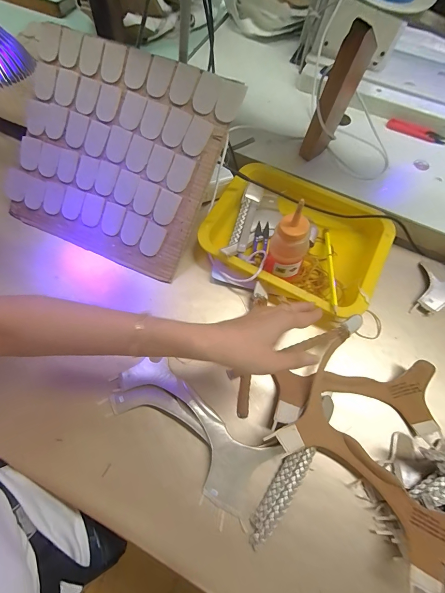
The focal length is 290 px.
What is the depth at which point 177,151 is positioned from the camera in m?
0.411

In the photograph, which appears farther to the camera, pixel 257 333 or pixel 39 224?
pixel 39 224

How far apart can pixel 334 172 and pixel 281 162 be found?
91 mm

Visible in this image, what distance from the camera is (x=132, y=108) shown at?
409 mm

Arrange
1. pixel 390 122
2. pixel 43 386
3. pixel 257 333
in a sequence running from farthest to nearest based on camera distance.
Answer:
pixel 390 122 > pixel 43 386 > pixel 257 333

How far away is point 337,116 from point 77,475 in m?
0.605

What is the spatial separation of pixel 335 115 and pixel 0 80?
1.390 feet

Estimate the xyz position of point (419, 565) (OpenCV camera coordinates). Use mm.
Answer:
(188, 264, 309)

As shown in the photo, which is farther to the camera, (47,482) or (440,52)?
(440,52)

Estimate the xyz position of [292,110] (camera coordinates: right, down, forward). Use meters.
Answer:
(0.122, -0.351, 0.574)

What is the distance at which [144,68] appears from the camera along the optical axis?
1.295 feet

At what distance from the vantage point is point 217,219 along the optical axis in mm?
455

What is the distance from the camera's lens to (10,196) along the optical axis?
0.447 m

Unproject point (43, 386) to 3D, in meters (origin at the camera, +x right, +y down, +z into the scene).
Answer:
(-0.243, 0.120, 0.363)

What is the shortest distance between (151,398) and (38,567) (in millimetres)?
209

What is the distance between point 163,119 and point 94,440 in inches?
17.28

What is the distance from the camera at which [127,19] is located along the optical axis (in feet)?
1.783

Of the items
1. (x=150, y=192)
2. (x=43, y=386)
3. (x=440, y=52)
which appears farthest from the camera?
(x=440, y=52)

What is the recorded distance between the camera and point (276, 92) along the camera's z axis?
0.588 m

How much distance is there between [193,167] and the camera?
413mm

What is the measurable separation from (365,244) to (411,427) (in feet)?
0.838

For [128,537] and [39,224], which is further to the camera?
[39,224]

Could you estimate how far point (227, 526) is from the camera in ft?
1.076
